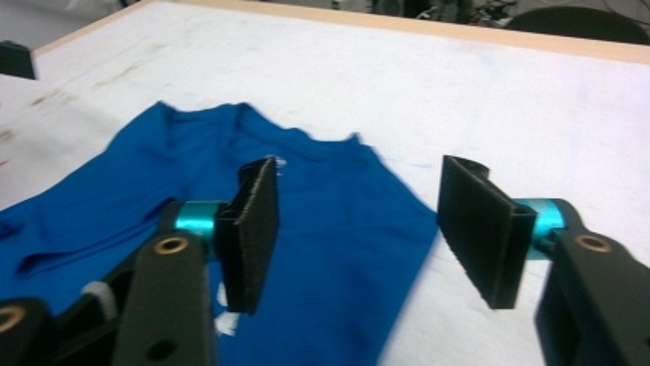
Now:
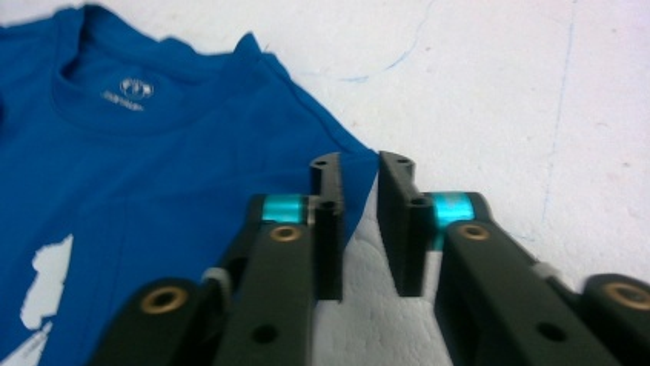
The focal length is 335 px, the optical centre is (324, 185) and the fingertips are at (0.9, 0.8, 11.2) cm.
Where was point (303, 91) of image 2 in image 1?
[390, 170]
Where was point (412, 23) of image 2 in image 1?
[461, 129]
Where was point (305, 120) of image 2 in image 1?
[395, 191]
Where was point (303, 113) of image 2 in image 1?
[393, 186]
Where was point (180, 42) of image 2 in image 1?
[301, 131]
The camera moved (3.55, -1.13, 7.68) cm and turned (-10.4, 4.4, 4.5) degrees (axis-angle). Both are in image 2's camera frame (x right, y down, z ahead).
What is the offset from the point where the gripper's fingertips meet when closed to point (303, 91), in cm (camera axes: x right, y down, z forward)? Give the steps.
In image 1: (390, 170)
Lens distortion: small
With the camera's turn undone = (390, 170) rotated by (10.4, -4.4, -4.5) degrees = (361, 104)
Parallax in x = 361 − 303 = 58 px
Pixels from centre = 361 − 324 = 37 px
Depth = (focal length × move right − pixels from centre × move ahead) ÷ parallax = (335 × 3.55 − 37 × 7.68) ÷ 58 = (1189.25 − 284.16) ÷ 58 = 905.09 ÷ 58 = 15.6 cm
Right of the camera = (x − centre x) × depth ÷ focal length = (303 − 324) × 15.6 ÷ 335 = -1.0 cm
Down from the camera = (y − centre y) × depth ÷ focal length = (91 − 185) × 15.6 ÷ 335 = -4.4 cm
From the fingertips = (right, down, depth) − fingertips = (-1.0, -4.4, 15.6) − (0.9, 0.8, 11.2) = (-1.9, -5.2, 4.4) cm
Would the fingertips close on that exact spot? no
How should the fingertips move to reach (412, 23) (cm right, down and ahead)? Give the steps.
In image 1: (461, 129)
Lens distortion: small
With the camera's turn undone = (461, 129) rotated by (10.4, -4.4, -4.5) degrees = (431, 56)
Parallax in y = 56 − 23 = 33 px
Pixels from centre = 56 − 185 = -129 px
Depth = (focal length × move down − pixels from centre × move ahead) ÷ parallax = (335 × (-1.13) − (-129) × 7.68) ÷ 33 = (-378.55 − (-990.72)) ÷ 33 = 612.17 ÷ 33 = 18.6 cm
Right of the camera = (x − centre x) × depth ÷ focal length = (412 − 324) × 18.6 ÷ 335 = 4.9 cm
Down from the camera = (y − centre y) × depth ÷ focal length = (23 − 185) × 18.6 ÷ 335 = -9.0 cm
From the fingertips = (right, down, depth) − fingertips = (4.9, -9.0, 18.6) − (0.9, 0.8, 11.2) = (4.0, -9.8, 7.4) cm
Would the fingertips close on that exact spot? no
